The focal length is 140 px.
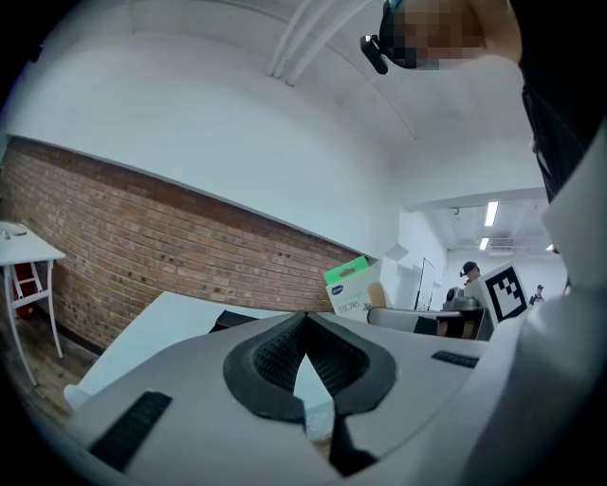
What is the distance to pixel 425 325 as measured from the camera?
107 mm

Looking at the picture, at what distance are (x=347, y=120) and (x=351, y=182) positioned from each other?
0.883m

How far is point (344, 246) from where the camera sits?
129.7 cm

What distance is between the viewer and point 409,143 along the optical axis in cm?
154.9

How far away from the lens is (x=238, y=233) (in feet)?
3.047

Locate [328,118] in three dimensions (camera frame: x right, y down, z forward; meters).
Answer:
(0.256, -1.297, 1.210)

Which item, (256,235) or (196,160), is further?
(256,235)

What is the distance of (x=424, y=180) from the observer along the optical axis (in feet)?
4.501

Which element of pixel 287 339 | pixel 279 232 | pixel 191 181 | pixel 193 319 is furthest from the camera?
pixel 279 232

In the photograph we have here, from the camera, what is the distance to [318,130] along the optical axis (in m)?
1.132

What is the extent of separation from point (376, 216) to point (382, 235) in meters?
0.238

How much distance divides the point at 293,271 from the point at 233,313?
1.915ft

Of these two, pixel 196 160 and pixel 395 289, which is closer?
pixel 196 160

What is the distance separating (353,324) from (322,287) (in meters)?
1.261

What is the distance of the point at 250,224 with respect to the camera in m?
0.974

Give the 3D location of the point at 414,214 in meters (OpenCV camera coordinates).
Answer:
(1.989, -0.486, 2.175)

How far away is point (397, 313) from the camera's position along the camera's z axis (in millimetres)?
132

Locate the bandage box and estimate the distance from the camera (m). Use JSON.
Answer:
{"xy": [348, 289], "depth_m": 0.179}
